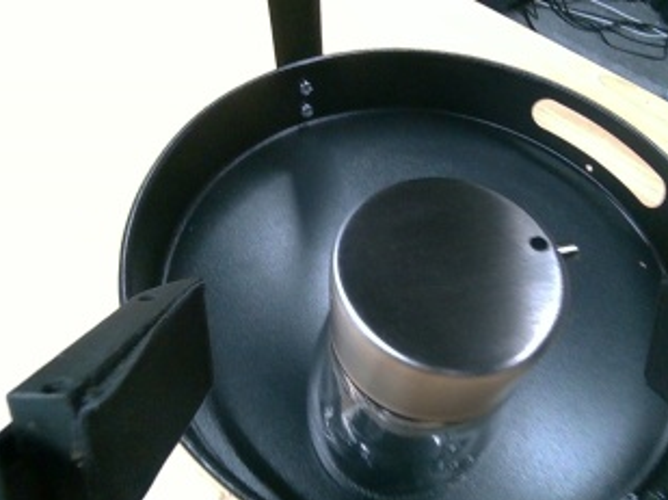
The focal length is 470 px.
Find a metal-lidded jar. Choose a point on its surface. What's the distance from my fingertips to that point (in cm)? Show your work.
Where the fingertips would meet: pixel (421, 286), depth: about 11.2 cm
Metal-lidded jar: pixel (446, 271), depth: about 9.9 cm
Ahead = object depth - fingertip depth = 9.9 - 11.2 = -1.3 cm
Right of the fingertips: about 0.4 cm
Down from the fingertips: about -0.4 cm
Straight-line distance = sqrt(ahead^2 + right^2 + down^2) = sqrt((-1.3)^2 + 0.4^2 + (-0.4)^2) = 1.4 cm
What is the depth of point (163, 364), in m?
0.07
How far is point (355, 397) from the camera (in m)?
0.11
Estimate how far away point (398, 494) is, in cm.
16.1
